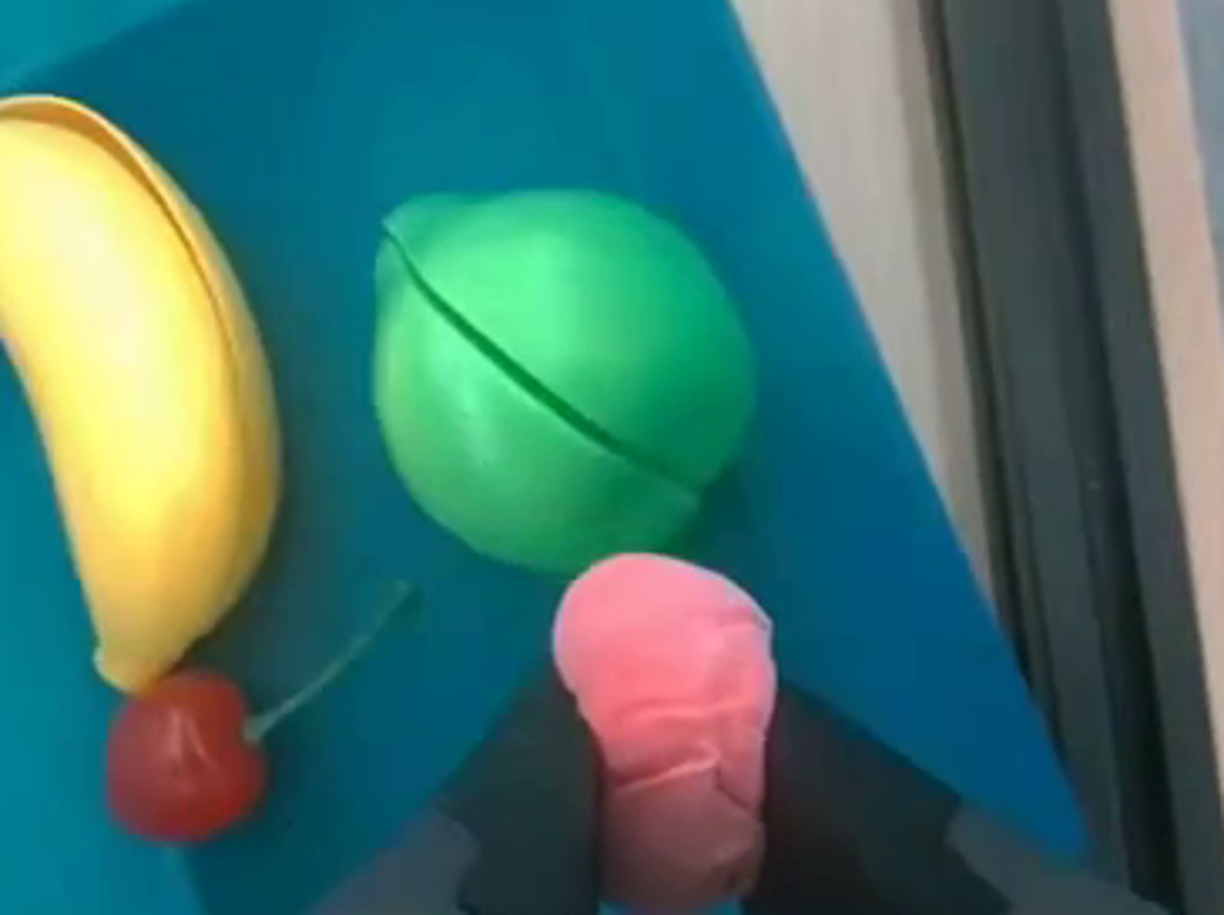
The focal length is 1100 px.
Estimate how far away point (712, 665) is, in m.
0.092
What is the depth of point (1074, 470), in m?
0.145
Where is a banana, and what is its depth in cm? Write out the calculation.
Pixel: (85, 253)
Endpoints: (23, 98), (220, 614)
Apparent size = sqrt((220 - 23)^2 + (614 - 98)^2) = 552 px
Real size ≈ 8.2 cm
Depth = focal length * real size / apparent size = 1100 * 8.2 / 552 = 16.3 cm
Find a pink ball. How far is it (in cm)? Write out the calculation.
Pixel: (658, 628)
Endpoints: (644, 557), (718, 902)
Apparent size = sqrt((718 - 644)^2 + (902 - 557)^2) = 353 px
Real size ≈ 3.0 cm
Depth = focal length * real size / apparent size = 1100 * 3.0 / 353 = 9.3 cm
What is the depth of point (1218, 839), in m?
0.135
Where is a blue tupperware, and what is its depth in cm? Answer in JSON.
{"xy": [353, 72], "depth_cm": 18.3}
